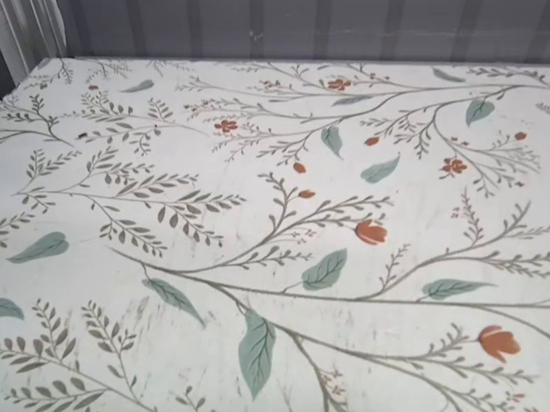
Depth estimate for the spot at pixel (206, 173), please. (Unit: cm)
27.4
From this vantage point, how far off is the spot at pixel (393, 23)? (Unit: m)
0.407
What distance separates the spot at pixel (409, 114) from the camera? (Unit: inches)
12.5
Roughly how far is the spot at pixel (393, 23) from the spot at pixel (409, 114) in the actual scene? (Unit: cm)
12.3
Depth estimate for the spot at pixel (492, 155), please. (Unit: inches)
11.2
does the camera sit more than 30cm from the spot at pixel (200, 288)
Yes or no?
No
